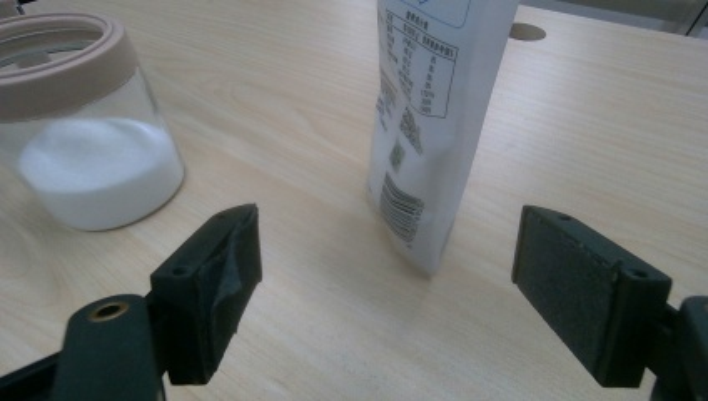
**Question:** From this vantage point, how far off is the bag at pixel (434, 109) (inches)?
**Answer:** 4.9 inches

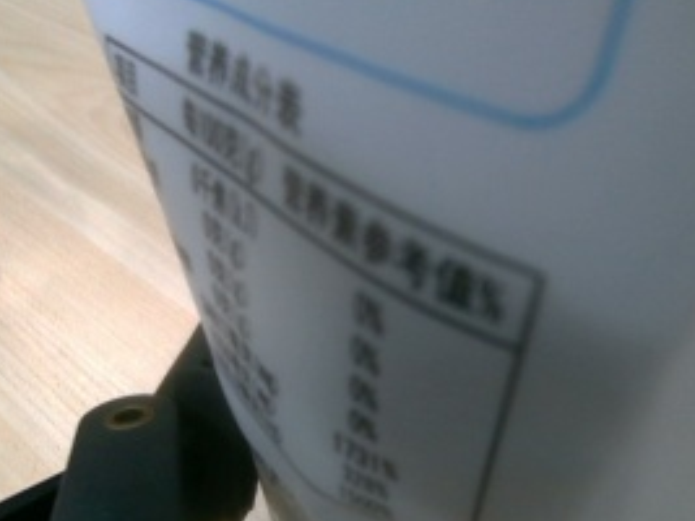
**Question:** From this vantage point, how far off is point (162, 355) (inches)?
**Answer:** 6.5 inches

